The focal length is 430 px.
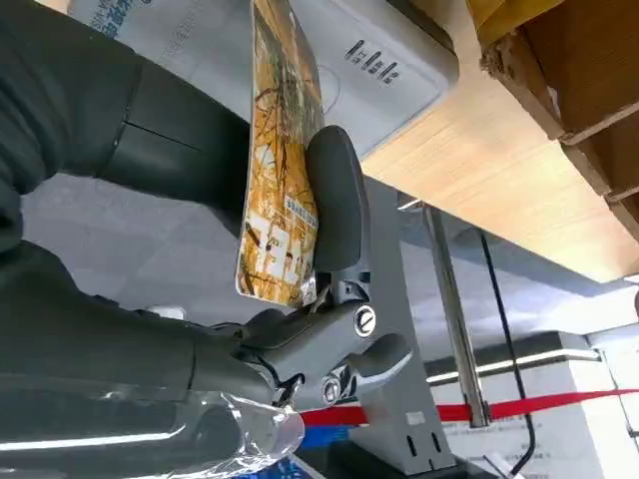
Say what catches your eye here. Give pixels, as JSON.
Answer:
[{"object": "card", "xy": [282, 169]}, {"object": "white sensor box", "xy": [366, 60]}]

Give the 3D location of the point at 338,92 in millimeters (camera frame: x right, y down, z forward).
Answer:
(7, -54, 159)

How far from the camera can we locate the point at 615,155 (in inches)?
4.98

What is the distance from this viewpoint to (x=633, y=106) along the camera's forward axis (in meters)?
0.10

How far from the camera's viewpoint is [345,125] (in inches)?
6.90

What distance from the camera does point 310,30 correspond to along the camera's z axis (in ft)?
0.45

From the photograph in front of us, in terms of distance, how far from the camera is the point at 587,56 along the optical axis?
0.12 metres

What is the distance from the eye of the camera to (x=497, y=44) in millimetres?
106

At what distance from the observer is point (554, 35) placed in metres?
0.12

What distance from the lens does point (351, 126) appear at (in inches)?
6.92
